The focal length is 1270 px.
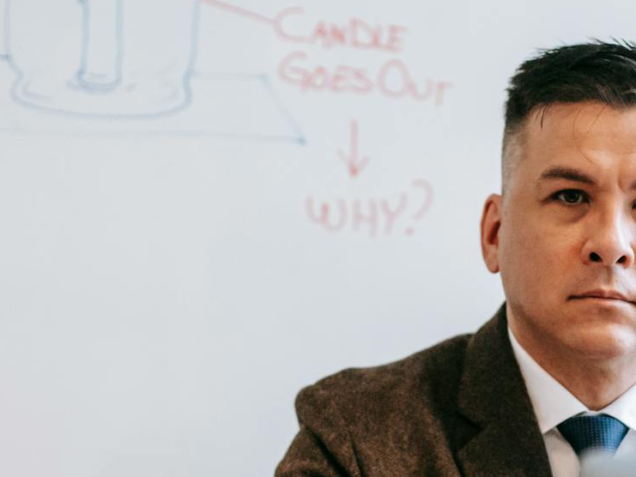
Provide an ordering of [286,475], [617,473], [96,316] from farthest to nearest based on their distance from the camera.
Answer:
[96,316], [286,475], [617,473]

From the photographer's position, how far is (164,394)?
1872 mm

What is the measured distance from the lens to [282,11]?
76.9 inches

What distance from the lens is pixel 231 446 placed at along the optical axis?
187cm

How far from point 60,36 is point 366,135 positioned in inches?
18.3

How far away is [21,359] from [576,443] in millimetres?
837

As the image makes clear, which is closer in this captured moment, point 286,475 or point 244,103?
point 286,475

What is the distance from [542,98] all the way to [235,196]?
58cm

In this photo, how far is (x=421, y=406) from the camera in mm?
1461

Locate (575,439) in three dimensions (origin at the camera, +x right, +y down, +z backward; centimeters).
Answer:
(30, 23, -144)

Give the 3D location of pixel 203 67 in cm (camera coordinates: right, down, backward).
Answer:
(-16, -25, -193)

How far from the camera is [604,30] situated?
6.65ft

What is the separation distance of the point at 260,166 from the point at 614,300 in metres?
0.70

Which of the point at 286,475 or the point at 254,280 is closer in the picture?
the point at 286,475

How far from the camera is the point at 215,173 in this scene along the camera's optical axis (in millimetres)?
1915

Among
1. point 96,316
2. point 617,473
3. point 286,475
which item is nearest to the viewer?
point 617,473

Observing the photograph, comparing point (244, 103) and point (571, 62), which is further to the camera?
point (244, 103)

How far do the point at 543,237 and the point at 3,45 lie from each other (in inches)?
35.2

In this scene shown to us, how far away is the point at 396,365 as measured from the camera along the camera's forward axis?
61.0 inches

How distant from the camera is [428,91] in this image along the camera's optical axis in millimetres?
1969

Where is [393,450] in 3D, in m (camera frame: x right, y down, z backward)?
(0.09, 0.24, -1.42)

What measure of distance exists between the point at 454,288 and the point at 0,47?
75 centimetres

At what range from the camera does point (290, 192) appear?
192cm
